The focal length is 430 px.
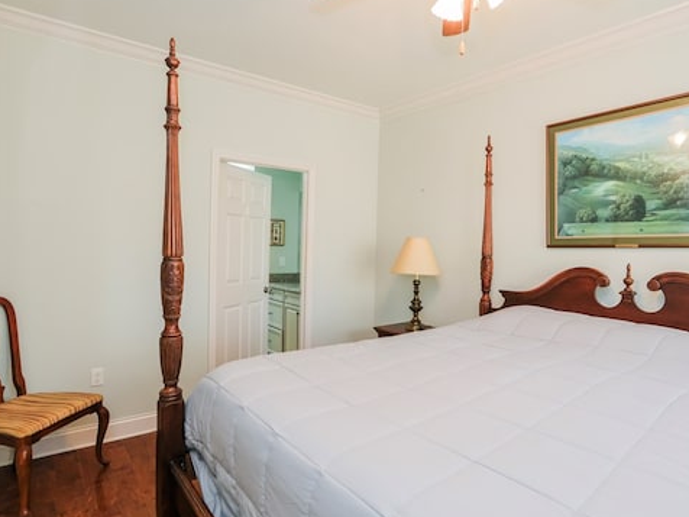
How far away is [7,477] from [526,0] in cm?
364

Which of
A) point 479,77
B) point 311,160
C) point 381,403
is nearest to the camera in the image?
point 381,403

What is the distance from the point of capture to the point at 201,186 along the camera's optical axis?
3063 millimetres

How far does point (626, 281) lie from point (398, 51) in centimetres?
193

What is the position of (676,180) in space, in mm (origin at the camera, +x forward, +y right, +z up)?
(2053, 1707, 401)

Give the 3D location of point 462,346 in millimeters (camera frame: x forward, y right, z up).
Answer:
(1971, 559, -415)

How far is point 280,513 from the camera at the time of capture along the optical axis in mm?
1045

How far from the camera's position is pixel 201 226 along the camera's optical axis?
309 cm

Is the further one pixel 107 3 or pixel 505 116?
pixel 505 116

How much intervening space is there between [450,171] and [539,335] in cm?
158

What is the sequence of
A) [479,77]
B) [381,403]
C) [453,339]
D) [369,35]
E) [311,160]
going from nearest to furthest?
[381,403]
[453,339]
[369,35]
[479,77]
[311,160]

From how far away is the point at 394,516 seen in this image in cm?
78

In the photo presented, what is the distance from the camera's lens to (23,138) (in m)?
2.52

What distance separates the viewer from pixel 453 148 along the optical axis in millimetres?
3246

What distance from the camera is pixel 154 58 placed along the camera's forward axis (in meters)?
2.83

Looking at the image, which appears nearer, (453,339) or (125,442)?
(453,339)

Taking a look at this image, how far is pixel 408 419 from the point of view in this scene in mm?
1149

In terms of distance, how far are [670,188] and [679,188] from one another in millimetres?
38

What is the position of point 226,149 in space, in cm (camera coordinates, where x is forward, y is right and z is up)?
(315, -84, 79)

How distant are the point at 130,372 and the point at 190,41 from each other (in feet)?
6.98

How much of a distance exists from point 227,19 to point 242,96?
798 mm

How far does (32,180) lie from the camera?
2.55 meters
